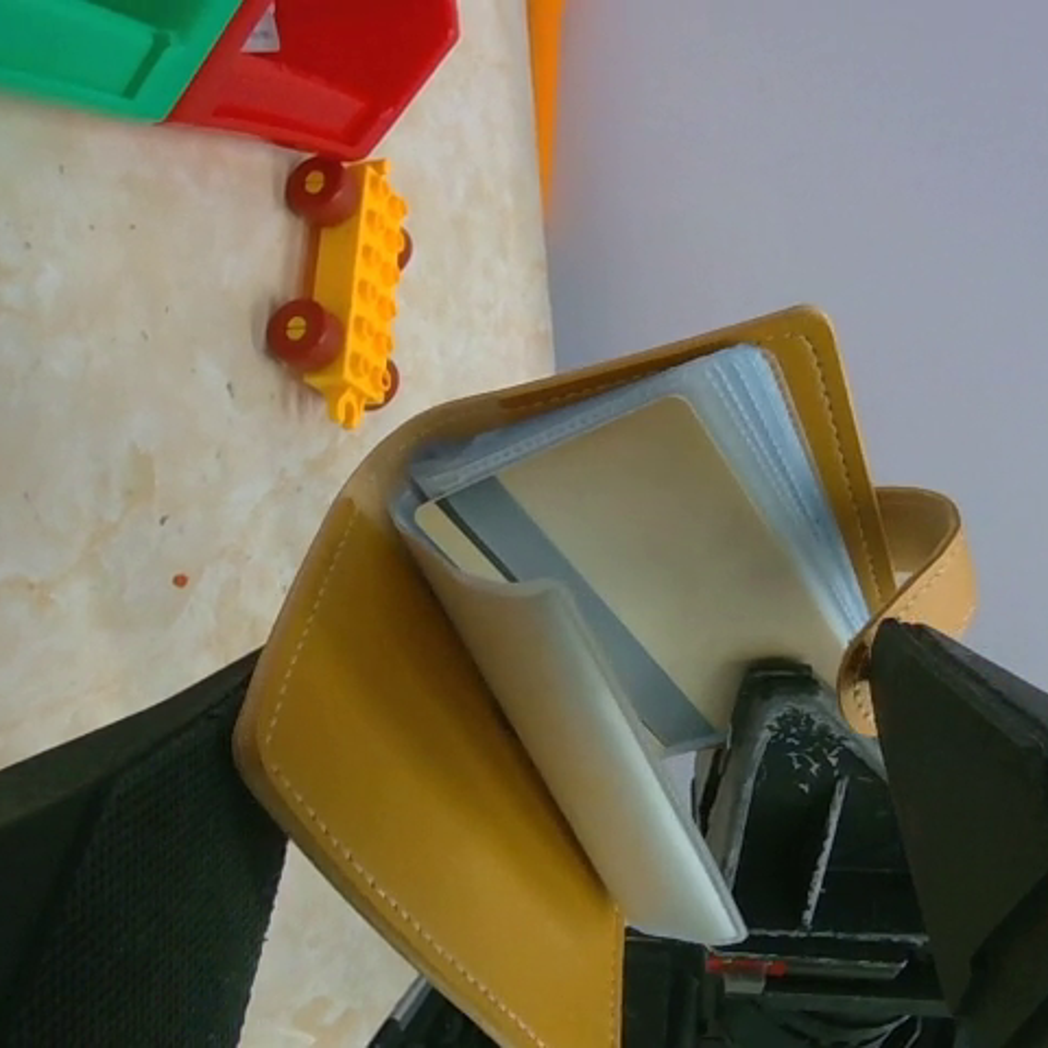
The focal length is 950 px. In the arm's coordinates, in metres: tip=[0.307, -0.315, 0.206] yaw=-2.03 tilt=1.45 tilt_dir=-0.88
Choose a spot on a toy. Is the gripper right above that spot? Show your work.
Toy: at (330, 326)
Going straight down, the gripper lands at: (521, 649)
Error right in the picture ≈ 0.150 m, ignoring height (the point only appears left of the landing spot because of the viewpoint)
Error up in the picture ≈ 0.152 m
Picture right, in the arm's axes = (cos(yaw), sin(yaw)) = (cos(-2.03), sin(-2.03)) = (-0.443, -0.896)
Picture up, in the arm's axes = (-sin(yaw), cos(yaw)) = (0.896, -0.443)
Move = error right × picture right + error up × picture up = 0.150 × (-0.443, -0.896) + 0.152 × (0.896, -0.443) = (0.070, -0.202) m
New position = tip + move = (0.307, -0.315) + (0.070, -0.202) = (0.377, -0.517) m
Length of the move = √(0.070² + (-0.202)²) = 0.214 m
Lined up (within 0.02 m)? 0.214 ≥ 0.02, so no
